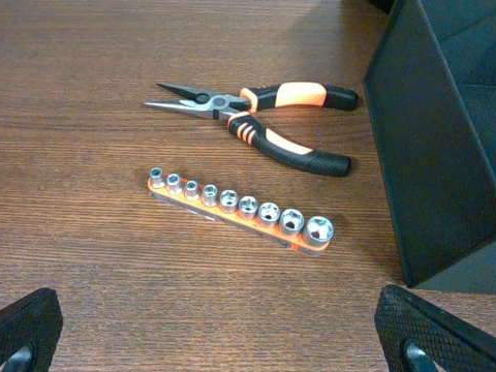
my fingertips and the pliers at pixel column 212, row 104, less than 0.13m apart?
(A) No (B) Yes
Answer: (A)
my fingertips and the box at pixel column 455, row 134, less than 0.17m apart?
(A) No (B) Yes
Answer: (B)
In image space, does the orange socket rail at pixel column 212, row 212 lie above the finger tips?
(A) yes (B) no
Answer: (A)
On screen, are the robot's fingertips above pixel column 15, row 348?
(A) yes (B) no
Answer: (A)
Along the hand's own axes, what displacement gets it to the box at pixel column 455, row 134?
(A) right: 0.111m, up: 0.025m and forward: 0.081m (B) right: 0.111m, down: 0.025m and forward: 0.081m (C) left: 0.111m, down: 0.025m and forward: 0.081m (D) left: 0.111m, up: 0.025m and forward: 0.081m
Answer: (A)
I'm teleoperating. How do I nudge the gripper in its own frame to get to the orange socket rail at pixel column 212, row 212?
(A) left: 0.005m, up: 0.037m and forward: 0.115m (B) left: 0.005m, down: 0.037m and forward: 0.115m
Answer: (B)
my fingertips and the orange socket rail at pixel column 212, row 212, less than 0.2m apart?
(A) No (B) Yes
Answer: (B)
